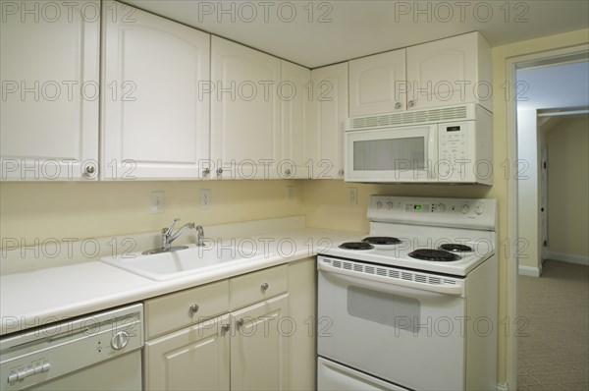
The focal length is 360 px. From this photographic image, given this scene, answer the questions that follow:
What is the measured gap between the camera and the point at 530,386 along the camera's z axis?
2.24m

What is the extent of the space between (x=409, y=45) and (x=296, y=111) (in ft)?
2.69

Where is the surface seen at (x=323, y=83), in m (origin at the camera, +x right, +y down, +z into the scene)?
(0.20, -0.79, 2.53)

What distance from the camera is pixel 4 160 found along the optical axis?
1.27 metres

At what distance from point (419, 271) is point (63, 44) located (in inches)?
69.6

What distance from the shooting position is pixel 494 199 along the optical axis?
206cm

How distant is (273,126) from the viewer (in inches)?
91.4

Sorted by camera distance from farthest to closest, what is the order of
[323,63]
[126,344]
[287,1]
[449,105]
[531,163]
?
[531,163] → [323,63] → [449,105] → [287,1] → [126,344]

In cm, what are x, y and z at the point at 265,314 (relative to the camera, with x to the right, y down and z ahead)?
(-14, 58, 175)

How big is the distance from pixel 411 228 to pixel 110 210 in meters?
1.74

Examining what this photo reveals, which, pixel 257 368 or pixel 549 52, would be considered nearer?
pixel 257 368

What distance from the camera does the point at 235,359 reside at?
1.60 metres

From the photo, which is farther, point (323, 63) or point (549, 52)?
point (323, 63)

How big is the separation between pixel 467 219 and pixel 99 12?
2.11 meters

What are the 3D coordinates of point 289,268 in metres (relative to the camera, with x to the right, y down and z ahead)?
(-0.03, 0.38, 1.89)

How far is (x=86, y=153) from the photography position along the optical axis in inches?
57.9

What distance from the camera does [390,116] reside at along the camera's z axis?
6.81 feet

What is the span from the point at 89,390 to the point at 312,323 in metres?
1.19

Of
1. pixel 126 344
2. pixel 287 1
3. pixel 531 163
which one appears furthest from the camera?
pixel 531 163

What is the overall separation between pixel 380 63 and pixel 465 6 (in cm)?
63

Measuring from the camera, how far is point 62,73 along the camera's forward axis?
140 cm

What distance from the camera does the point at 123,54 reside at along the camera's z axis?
5.13 feet

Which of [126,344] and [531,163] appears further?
[531,163]
